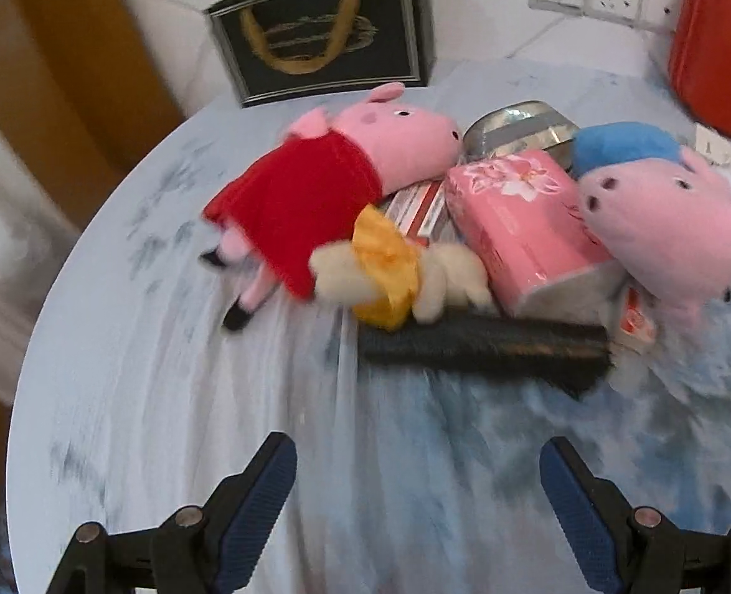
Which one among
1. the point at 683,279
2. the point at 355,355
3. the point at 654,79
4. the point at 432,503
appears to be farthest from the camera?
the point at 654,79

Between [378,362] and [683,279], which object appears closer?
[683,279]

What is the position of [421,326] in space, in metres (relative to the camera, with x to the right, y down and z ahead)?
(0.032, 0.017, 0.221)

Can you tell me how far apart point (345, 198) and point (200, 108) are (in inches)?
21.31

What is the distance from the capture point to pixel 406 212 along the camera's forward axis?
27.6 cm

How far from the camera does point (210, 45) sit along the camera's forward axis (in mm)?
519

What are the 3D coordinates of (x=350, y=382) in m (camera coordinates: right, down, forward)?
(-0.010, 0.054, 0.242)

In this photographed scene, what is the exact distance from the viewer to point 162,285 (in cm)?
34.0

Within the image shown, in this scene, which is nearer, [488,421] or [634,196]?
[634,196]

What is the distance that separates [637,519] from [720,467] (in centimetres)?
21.1

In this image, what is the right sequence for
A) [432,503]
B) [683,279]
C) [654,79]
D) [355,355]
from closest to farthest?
[683,279] < [432,503] < [355,355] < [654,79]

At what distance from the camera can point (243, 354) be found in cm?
27.3

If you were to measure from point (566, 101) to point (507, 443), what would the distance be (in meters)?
0.439

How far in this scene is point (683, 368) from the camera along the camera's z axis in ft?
0.646

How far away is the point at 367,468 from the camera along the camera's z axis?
0.211 m

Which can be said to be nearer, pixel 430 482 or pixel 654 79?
pixel 430 482

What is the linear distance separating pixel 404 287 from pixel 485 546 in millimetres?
154

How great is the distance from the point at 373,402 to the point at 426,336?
5.4 centimetres

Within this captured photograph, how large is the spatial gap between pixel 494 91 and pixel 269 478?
1.668 feet

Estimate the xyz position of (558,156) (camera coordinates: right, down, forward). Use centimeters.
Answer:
(14.1, -11.1, 25.4)

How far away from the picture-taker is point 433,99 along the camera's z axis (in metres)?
0.443

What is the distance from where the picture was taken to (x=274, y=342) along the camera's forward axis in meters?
0.273

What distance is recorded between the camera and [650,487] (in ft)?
0.547
